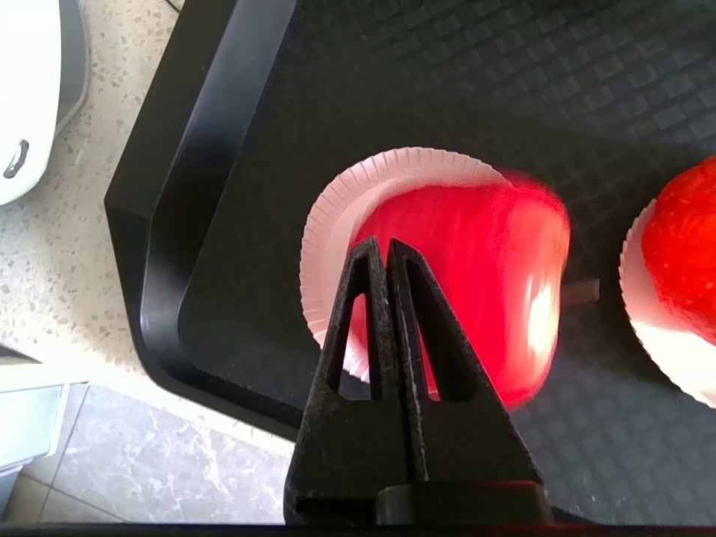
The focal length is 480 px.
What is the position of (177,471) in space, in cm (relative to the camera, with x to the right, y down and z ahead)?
(-42.0, 47.1, 109.7)

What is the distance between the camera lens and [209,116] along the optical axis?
0.746 feet

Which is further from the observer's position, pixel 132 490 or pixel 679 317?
pixel 132 490

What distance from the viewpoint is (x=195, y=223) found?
0.24 m

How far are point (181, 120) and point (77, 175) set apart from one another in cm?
8.5

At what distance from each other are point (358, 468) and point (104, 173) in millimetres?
247

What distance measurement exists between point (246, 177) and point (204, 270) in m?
0.05

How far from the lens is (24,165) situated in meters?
0.22

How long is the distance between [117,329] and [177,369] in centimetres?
4.6

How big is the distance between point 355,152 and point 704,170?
149 millimetres

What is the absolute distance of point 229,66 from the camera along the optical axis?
229mm

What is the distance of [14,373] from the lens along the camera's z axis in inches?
9.31

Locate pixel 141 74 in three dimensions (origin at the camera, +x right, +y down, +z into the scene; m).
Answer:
(-0.120, -0.108, 0.262)

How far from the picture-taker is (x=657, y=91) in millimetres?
237

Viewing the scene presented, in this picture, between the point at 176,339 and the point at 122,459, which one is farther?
the point at 122,459

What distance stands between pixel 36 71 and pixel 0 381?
151mm

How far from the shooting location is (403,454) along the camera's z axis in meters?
0.07

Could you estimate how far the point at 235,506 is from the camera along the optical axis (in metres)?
1.08

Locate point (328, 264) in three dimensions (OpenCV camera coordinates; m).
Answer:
(-0.013, -0.002, 0.209)

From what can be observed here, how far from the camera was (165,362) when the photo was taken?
0.736ft

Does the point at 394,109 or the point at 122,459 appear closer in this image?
the point at 394,109
